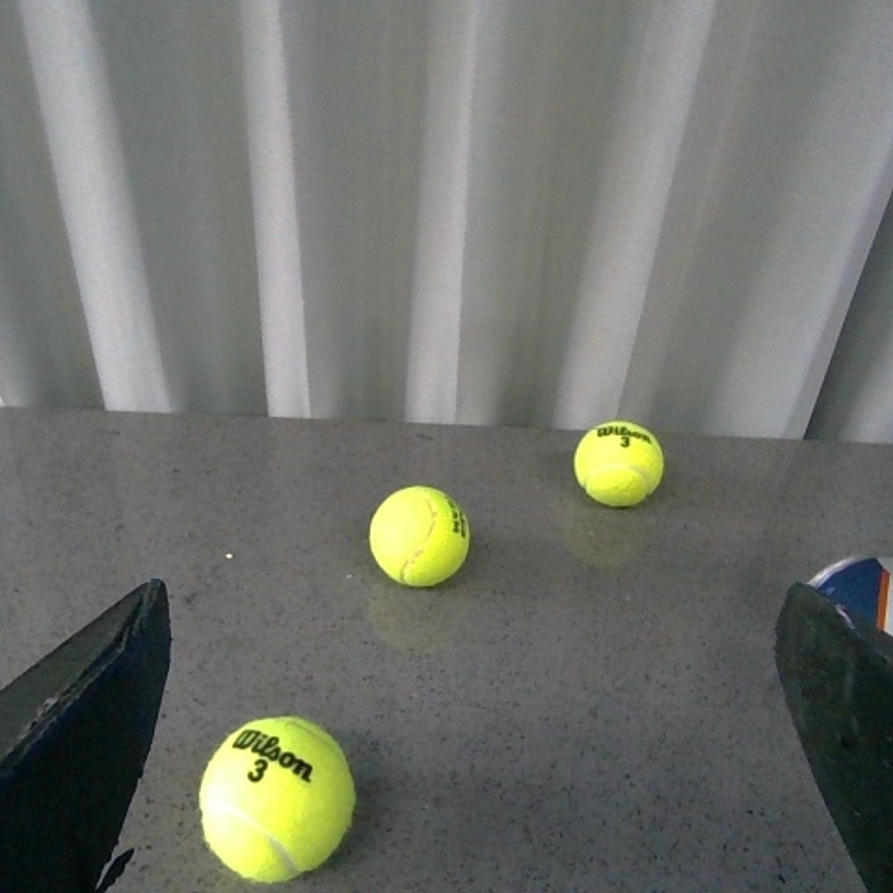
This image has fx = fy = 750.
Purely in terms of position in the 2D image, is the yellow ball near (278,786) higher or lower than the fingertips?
lower
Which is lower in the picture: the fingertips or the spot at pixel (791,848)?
the spot at pixel (791,848)
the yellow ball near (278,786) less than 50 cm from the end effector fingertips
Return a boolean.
true
